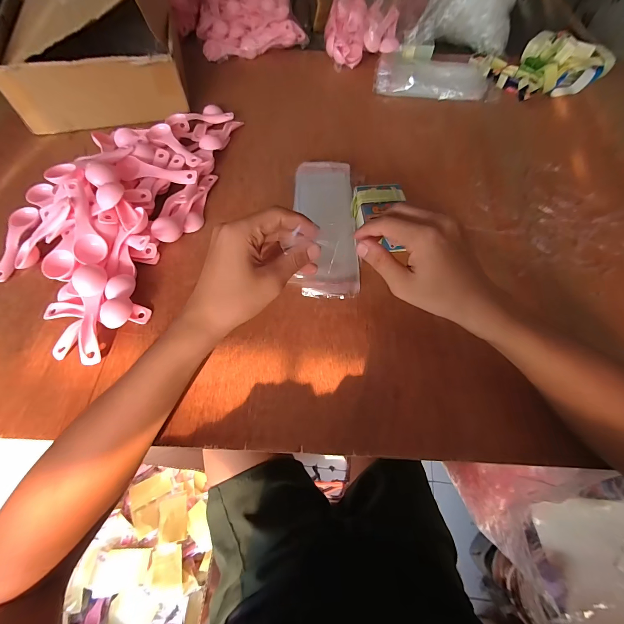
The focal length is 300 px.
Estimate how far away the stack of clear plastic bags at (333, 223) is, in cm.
41.3
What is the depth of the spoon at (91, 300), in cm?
32.6
